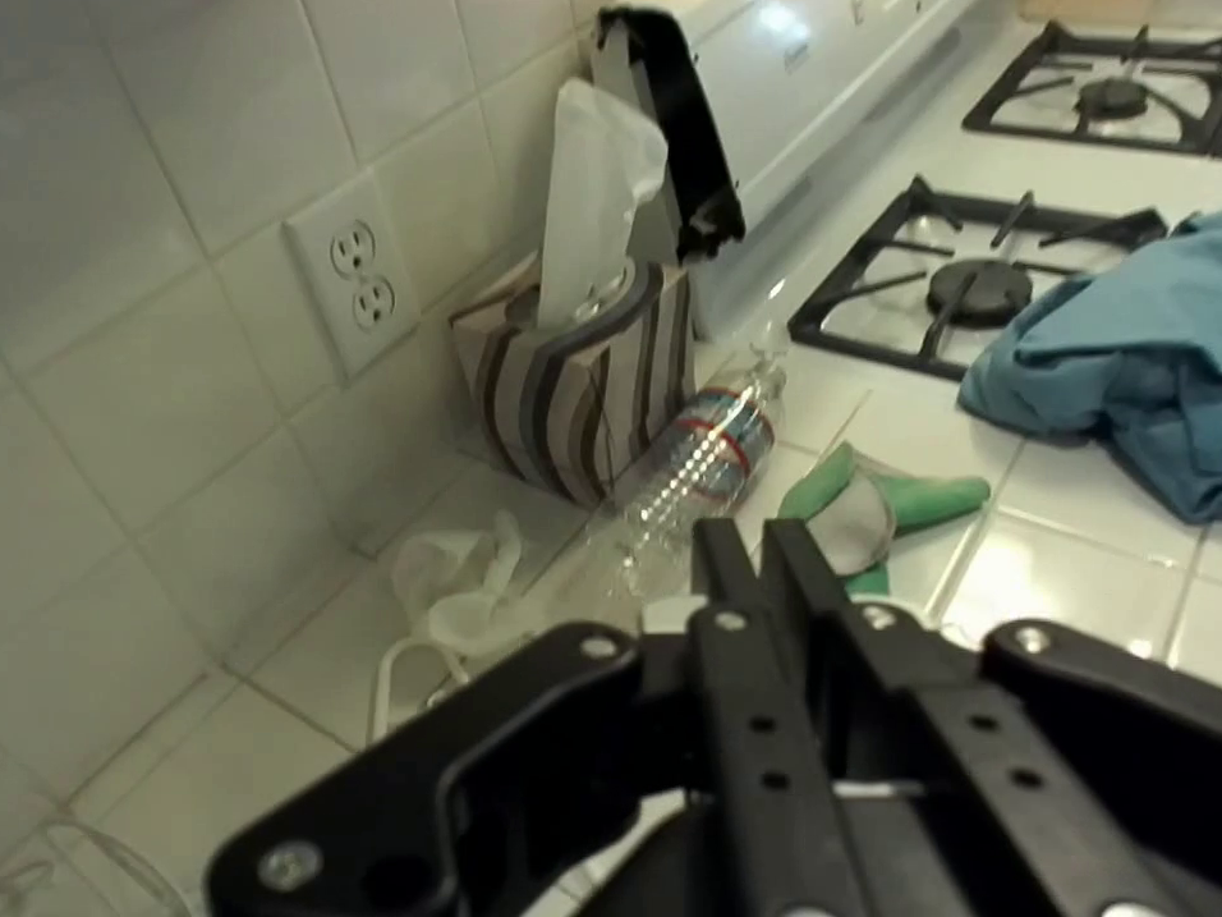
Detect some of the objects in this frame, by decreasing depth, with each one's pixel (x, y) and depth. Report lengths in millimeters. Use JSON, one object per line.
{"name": "black stove grate", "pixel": [1131, 230], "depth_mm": 793}
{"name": "black plastic part", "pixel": [699, 177], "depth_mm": 671}
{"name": "clear plastic bottle", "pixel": [707, 459], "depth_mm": 580}
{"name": "striped tissue box", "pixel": [566, 411], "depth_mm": 574}
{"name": "white electrical outlet", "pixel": [343, 244], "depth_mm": 557}

